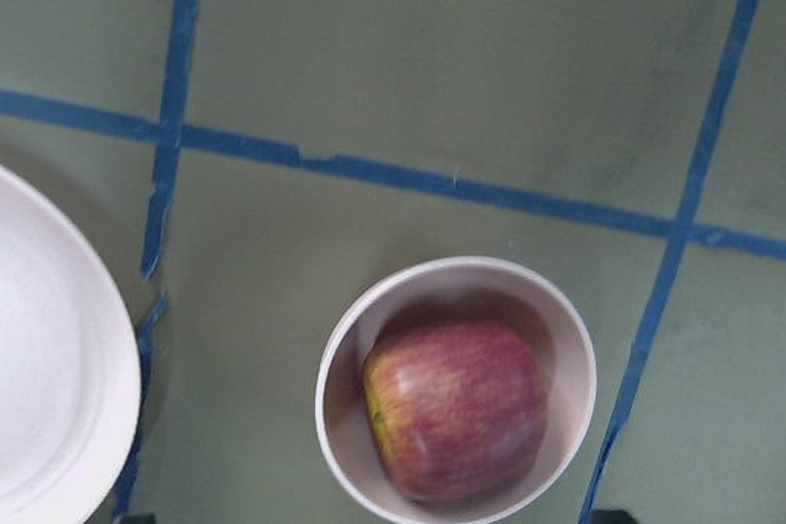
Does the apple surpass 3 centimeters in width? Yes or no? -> Yes
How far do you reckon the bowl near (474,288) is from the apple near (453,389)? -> 5 centimeters
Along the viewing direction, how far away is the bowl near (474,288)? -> 30 centimeters
